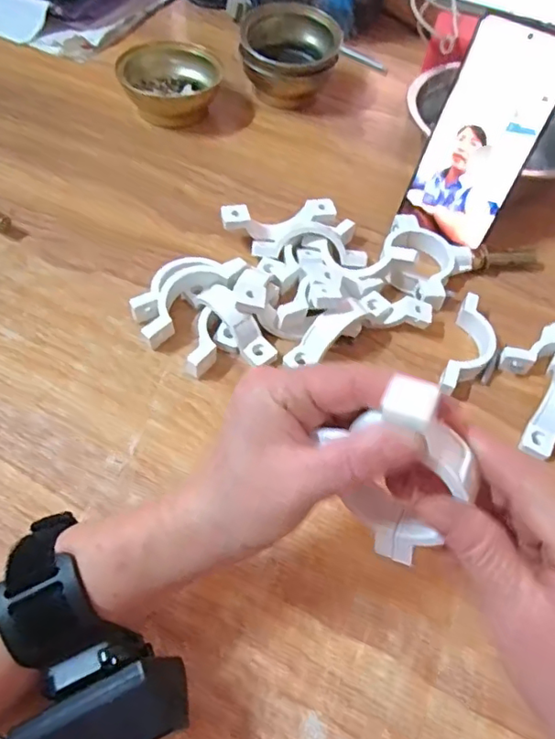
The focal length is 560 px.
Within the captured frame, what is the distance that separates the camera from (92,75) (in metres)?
0.60

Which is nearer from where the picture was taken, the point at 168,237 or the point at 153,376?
the point at 153,376

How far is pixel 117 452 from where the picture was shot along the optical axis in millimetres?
341

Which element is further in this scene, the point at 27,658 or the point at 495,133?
the point at 495,133

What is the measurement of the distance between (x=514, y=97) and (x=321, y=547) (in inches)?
13.48

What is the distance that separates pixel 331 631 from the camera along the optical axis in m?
0.29

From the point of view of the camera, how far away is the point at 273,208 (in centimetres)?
48.3

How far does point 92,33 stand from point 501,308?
0.52 m

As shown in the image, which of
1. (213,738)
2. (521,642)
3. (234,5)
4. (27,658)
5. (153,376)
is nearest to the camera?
(521,642)

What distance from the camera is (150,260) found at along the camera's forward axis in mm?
438

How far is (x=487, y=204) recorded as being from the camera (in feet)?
1.45

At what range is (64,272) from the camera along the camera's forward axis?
0.43 metres

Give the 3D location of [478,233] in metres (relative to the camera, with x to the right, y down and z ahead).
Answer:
(0.162, -0.110, 0.452)

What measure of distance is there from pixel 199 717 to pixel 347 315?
0.25 meters

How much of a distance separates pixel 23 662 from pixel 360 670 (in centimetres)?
15.9

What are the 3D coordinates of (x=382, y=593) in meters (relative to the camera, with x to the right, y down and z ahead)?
(0.057, 0.122, 0.305)

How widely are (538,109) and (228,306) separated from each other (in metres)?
0.26

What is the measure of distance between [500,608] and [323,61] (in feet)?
1.74

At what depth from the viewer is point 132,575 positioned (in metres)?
0.23

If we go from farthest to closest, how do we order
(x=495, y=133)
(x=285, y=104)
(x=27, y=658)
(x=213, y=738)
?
(x=285, y=104) > (x=495, y=133) > (x=213, y=738) > (x=27, y=658)

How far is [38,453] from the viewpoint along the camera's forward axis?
0.34 meters

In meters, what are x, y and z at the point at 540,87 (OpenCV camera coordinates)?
(0.186, -0.199, 0.396)

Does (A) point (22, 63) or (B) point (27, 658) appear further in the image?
(A) point (22, 63)
